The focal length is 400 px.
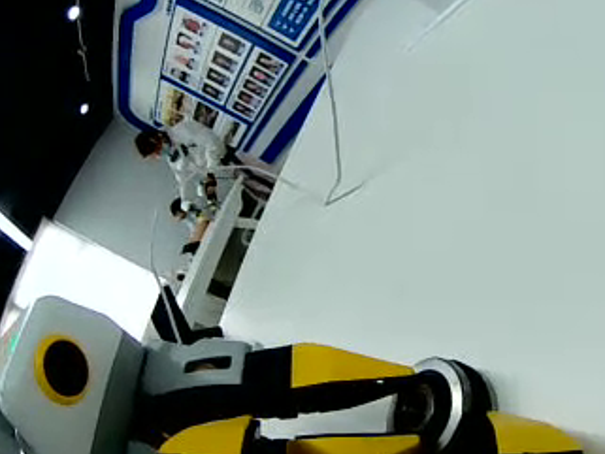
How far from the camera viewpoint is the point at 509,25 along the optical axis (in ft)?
0.76

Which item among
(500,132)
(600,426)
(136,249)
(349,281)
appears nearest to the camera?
(600,426)

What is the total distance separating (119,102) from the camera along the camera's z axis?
4.16m

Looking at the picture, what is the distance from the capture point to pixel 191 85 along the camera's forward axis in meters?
3.53

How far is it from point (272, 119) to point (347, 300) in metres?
3.53

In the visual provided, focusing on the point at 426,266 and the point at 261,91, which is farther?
the point at 261,91

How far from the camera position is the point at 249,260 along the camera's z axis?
0.70m

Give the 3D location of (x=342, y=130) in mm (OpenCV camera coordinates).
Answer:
(51, -128, 520)

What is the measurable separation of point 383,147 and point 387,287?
16.1 centimetres

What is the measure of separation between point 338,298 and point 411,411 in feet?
0.52

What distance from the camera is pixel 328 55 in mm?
2719

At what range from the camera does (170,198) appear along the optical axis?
14.443 ft

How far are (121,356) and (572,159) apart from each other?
0.20 m

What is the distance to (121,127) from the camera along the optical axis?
4.48 meters

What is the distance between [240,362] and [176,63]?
12.027 ft

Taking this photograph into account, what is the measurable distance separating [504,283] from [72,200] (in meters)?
4.83

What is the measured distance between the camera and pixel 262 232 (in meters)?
0.71

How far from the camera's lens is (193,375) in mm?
164

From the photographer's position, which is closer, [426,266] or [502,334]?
[502,334]

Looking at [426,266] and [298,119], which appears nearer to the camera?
[426,266]

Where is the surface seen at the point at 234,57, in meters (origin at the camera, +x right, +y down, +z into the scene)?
(-0.590, -1.369, 3.021)

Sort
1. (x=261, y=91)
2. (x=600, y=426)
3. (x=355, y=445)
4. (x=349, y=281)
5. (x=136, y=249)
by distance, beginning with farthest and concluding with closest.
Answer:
(x=136, y=249) → (x=261, y=91) → (x=349, y=281) → (x=355, y=445) → (x=600, y=426)

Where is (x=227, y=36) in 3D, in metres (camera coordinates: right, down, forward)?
(-0.633, -1.468, 2.829)
